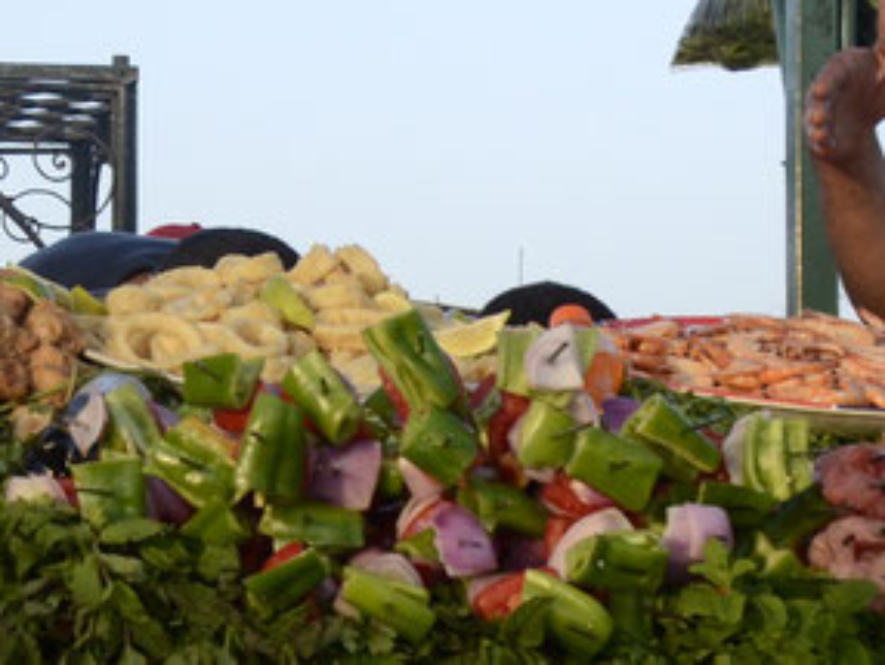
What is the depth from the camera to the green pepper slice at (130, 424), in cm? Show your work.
Edges: (111, 390), (156, 445)
Actual size across the view: about 8.2 cm
Apparent size = sqrt((156 - 111)^2 + (445 - 390)^2) = 71 px
Focal length: about 1920 px
Distance = focal length * actual size / apparent size = 1920 * 8.2 / 71 = 221.7 cm
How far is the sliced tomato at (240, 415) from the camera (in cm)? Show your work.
Edges: (213, 420), (263, 386)
Actual size across the view: about 6.6 cm
Apparent size = sqrt((263 - 213)^2 + (420 - 386)^2) = 60 px
Distance = focal length * actual size / apparent size = 1920 * 6.6 / 60 = 211.2 cm
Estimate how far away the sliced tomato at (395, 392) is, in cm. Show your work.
Edges: (379, 367), (405, 421)
Actual size across the view: about 6.7 cm
Apparent size = sqrt((405 - 379)^2 + (421 - 367)^2) = 60 px
Distance = focal length * actual size / apparent size = 1920 * 6.7 / 60 = 214.4 cm
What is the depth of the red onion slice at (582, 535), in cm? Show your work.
Edges: (547, 564), (625, 514)
Actual size across the view: about 9.7 cm
Apparent size = sqrt((625 - 547)^2 + (564 - 514)^2) = 93 px
Distance = focal length * actual size / apparent size = 1920 * 9.7 / 93 = 200.3 cm
